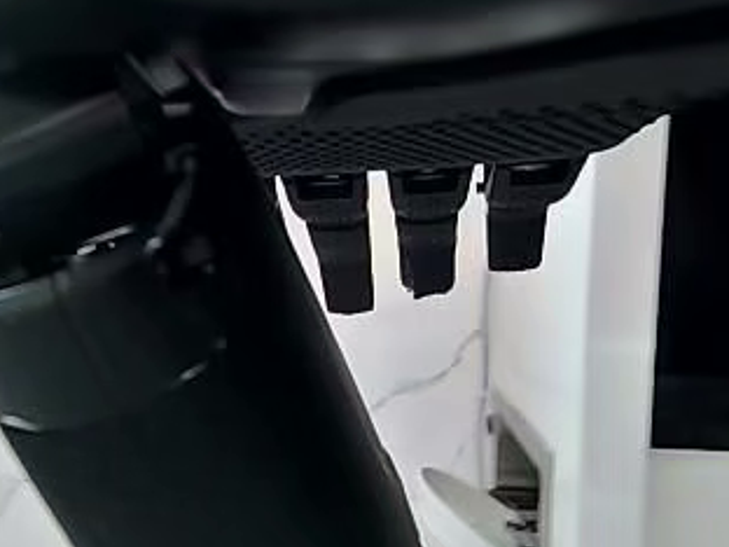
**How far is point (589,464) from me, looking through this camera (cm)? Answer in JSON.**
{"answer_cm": 40.7}

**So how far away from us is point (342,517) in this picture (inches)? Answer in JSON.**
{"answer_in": 2.4}

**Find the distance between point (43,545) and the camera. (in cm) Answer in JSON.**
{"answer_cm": 90.5}

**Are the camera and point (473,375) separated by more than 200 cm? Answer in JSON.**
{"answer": false}

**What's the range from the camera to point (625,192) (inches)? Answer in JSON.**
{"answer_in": 16.2}

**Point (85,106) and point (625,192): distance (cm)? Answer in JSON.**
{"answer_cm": 39.8}

